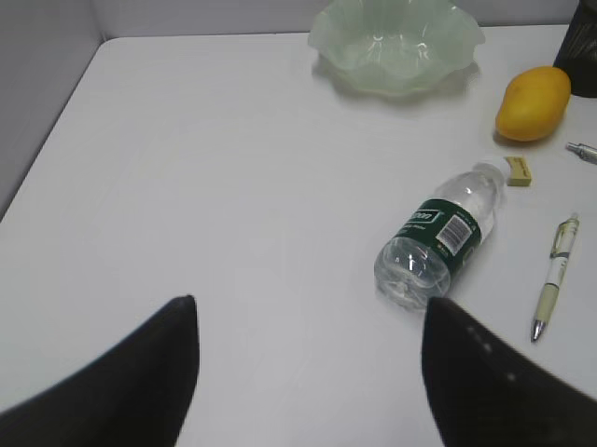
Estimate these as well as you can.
Prompt: Along the viewing direction, how far away is pixel [415, 162], in cm?
Response: 49.4

Prompt: Depth to pixel [413, 198], please. Use cm.
Response: 46.0

Prompt: How far back is pixel [486, 291] relative to pixel [274, 430], as seen by the camera, in cm?
Response: 6.7

Prompt: i need the depth for pixel [318, 128]
Use cm.
Response: 53.8

Prompt: Is the camera more than 19 cm away from pixel [37, 258]? Answer yes or no.
Response: yes

Prompt: How far are pixel [274, 430] and pixel [413, 198] from each other, in cm?
Response: 25.2

Prompt: what is distance of pixel [24, 334] to the camera
Use cm.
Response: 37.6

